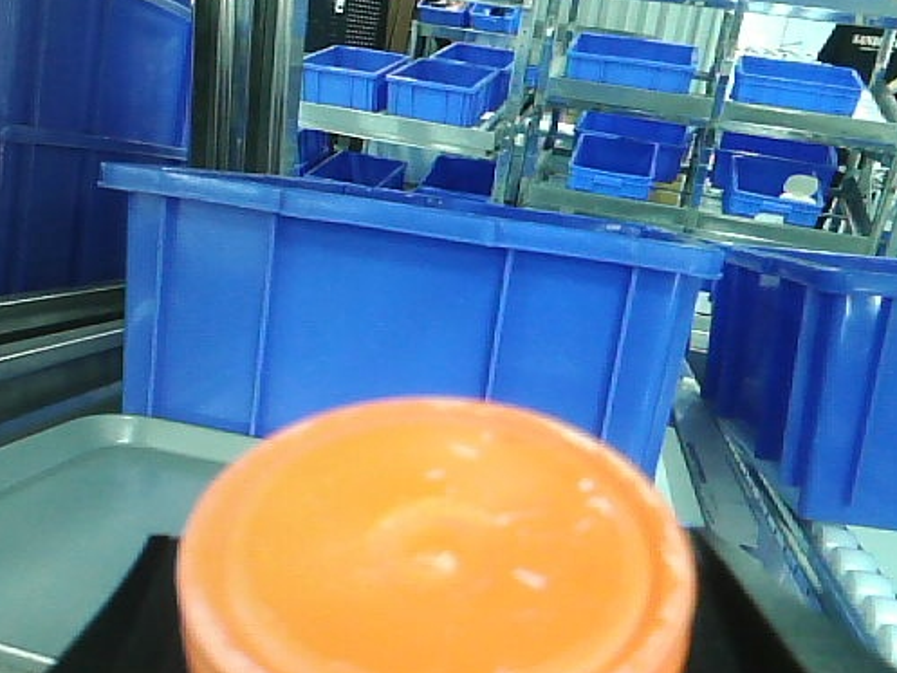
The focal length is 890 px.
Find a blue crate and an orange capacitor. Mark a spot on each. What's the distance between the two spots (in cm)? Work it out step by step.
Blue crate: at (381, 305), depth ≈ 52.0 cm
Orange capacitor: at (435, 567), depth ≈ 8.0 cm
Difference in the image plane ≈ 5.0 cm
Depth difference = 52.0 − 8.0 = 44.0 cm
Distance = √(difference in the image plane² + depth difference²) = √(5.0² + 44.0²) = 44.3 cm
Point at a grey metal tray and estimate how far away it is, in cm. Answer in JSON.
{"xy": [2, 522], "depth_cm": 42.5}
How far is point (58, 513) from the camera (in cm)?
44.4
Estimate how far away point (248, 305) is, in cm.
53.6
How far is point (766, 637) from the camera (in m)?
0.09
